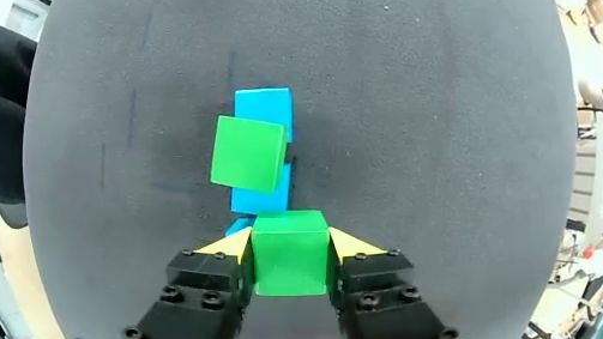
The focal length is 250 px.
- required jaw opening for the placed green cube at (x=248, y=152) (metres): 0.03
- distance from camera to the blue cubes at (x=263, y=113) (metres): 0.14
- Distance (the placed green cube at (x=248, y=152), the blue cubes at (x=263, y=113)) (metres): 0.04
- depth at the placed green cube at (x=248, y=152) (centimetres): 11
